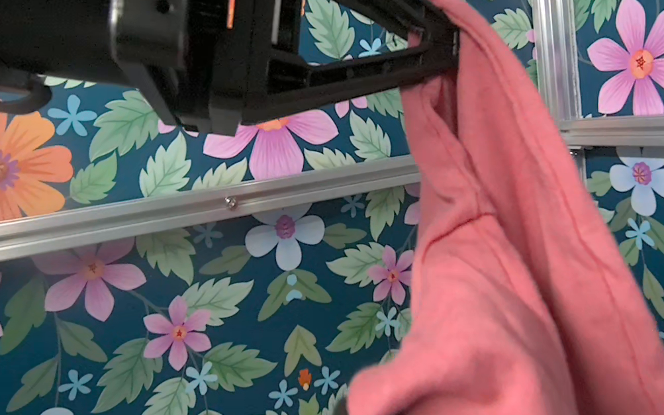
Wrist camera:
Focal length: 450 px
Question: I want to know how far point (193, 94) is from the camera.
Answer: 12.6 cm, roughly.

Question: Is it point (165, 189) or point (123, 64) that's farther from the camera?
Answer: I'd go with point (165, 189).

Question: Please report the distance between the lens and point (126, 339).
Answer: 47.7 cm from the camera.

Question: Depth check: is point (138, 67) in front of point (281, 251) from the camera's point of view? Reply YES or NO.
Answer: YES

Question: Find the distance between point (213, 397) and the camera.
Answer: 51.1 cm.

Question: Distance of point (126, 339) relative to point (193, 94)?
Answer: approx 41.7 cm

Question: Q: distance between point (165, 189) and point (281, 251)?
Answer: ~13.7 cm

